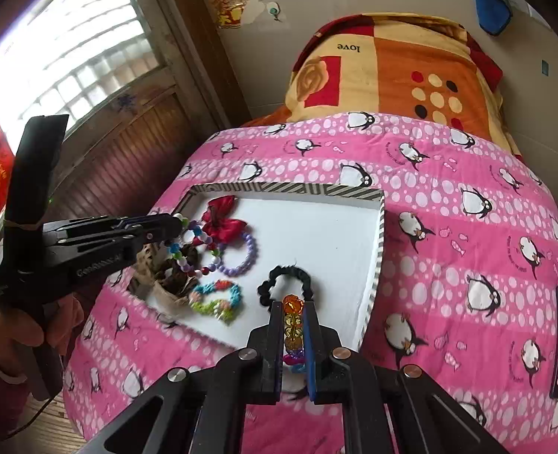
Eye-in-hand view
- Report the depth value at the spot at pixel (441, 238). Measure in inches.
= 9.4
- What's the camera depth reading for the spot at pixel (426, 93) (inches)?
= 13.3
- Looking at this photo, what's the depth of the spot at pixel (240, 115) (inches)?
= 31.2
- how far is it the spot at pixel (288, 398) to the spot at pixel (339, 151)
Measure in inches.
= 14.5
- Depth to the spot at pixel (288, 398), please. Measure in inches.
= 7.0
